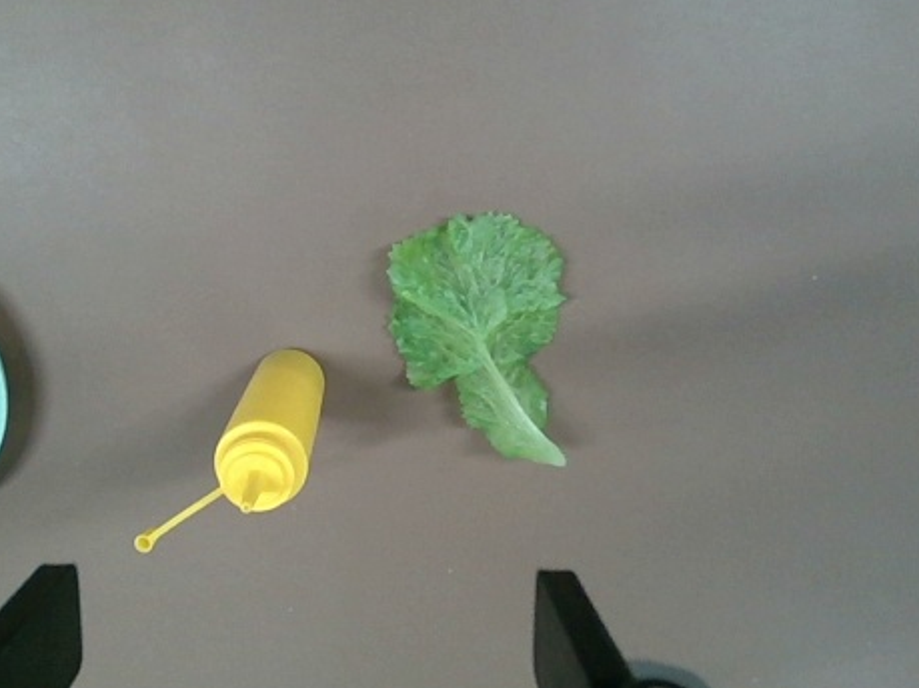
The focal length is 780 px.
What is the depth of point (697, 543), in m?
0.543
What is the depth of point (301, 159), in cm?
49.2
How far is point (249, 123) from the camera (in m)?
0.487
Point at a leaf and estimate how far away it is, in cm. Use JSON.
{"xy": [473, 281], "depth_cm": 49.0}
